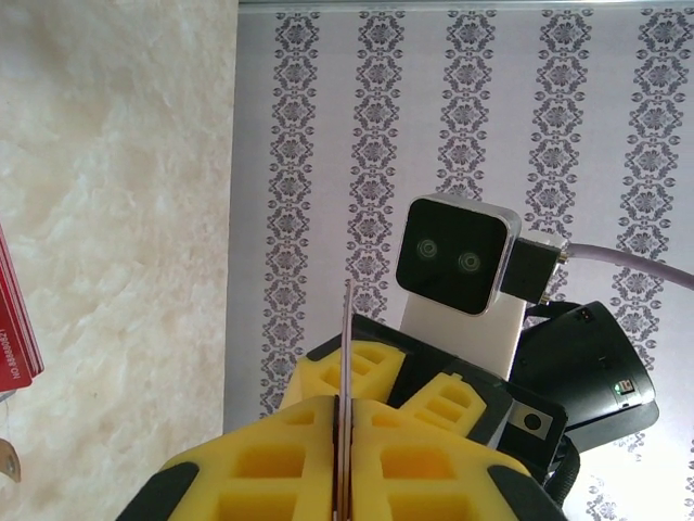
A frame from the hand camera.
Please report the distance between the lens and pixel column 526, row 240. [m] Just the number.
0.166
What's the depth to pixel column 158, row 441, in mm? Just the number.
474
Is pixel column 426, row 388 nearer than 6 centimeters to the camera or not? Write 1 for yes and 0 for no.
0
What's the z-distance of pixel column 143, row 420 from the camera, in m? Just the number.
0.441
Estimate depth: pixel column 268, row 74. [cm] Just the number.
68.4
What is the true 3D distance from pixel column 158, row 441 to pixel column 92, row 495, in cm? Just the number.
10.6
